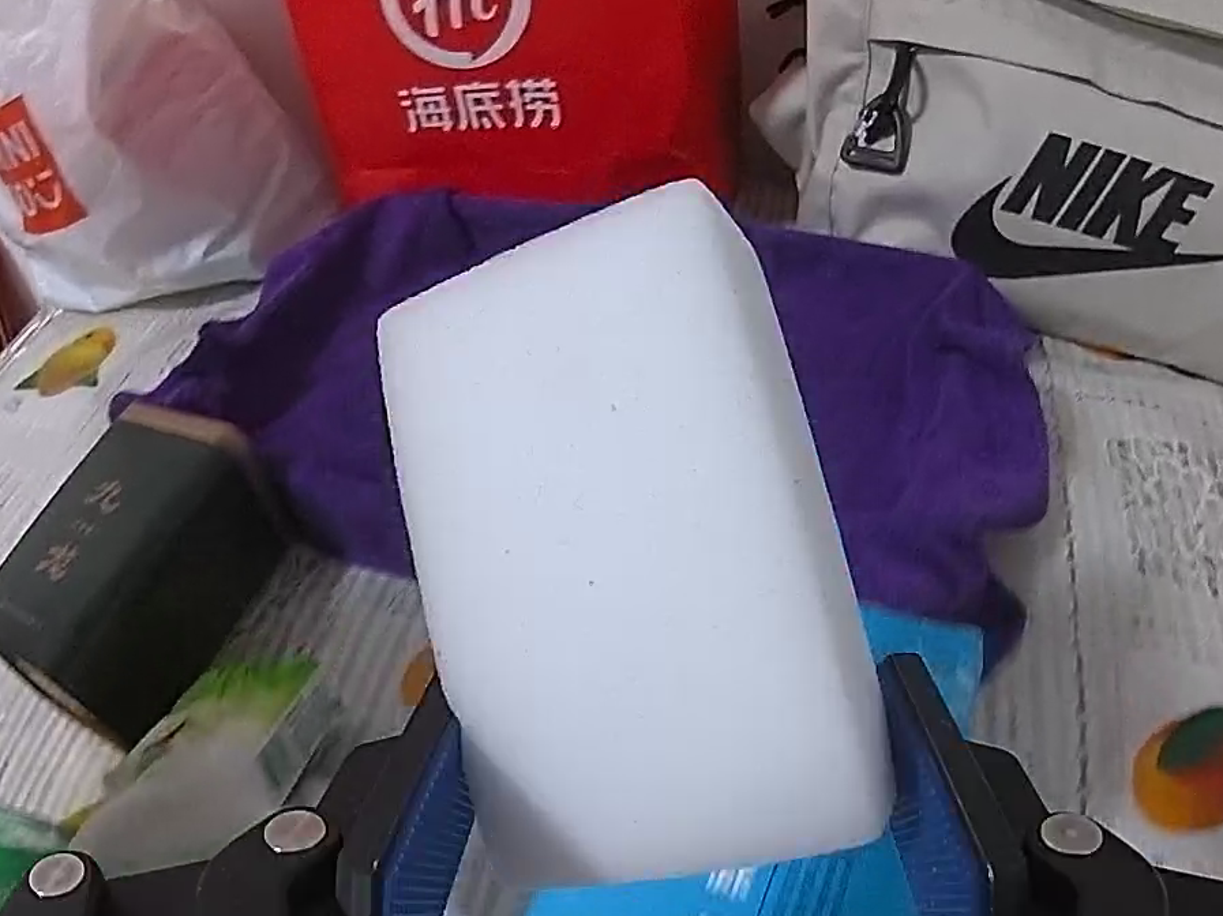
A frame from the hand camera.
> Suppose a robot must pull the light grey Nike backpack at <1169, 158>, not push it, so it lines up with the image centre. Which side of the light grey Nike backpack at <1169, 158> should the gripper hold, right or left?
Left.
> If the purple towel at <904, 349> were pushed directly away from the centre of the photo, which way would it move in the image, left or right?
Right.
